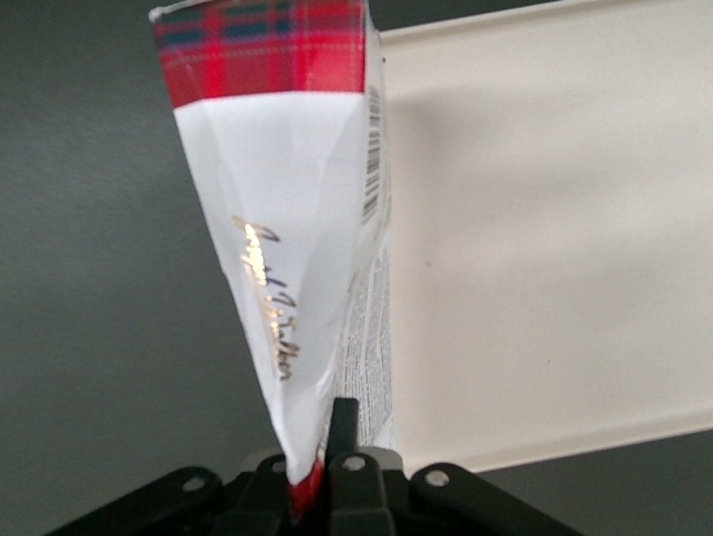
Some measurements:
Prompt: Let me know the depth of the cream tray at (580, 200). A rough figure will do.
Response: 29cm.

Prompt: Which sits in front relative to the camera, the spot at (492, 322) or the red cookie box at (284, 200)?
Response: The red cookie box at (284, 200).

Prompt: please estimate depth for the spot at (615, 489)
A rough figure will do.
Response: 33cm.

Prompt: Which has more distance from the camera: the spot at (187, 385) or the spot at (336, 279)?
Response: The spot at (187, 385).

Prompt: please estimate depth for the spot at (396, 67)
A rough figure will do.
Response: 27cm.

